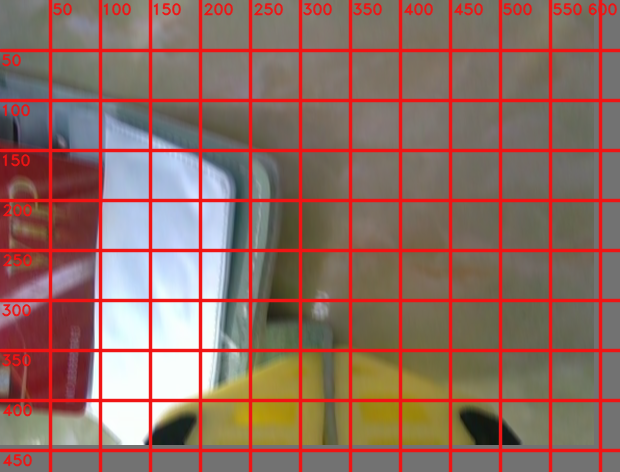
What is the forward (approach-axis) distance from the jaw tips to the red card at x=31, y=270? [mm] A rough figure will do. 28
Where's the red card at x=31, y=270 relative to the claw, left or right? left
